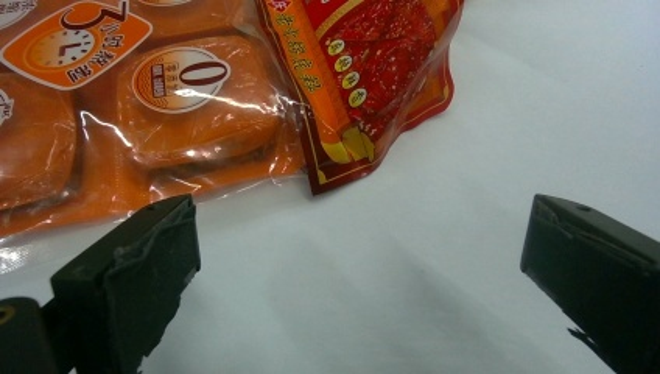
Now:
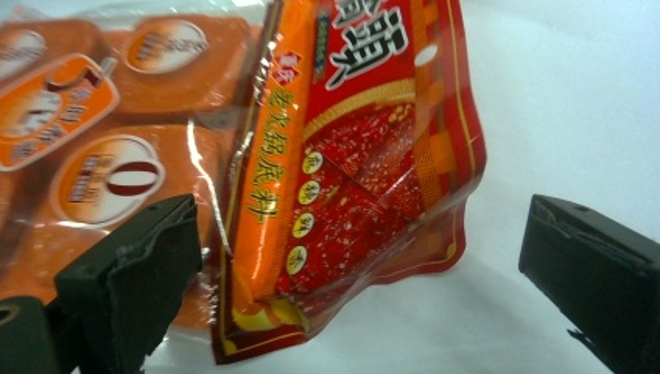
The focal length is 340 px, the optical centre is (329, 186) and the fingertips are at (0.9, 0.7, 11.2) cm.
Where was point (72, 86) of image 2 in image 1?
[96, 23]
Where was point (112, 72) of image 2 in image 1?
[130, 9]
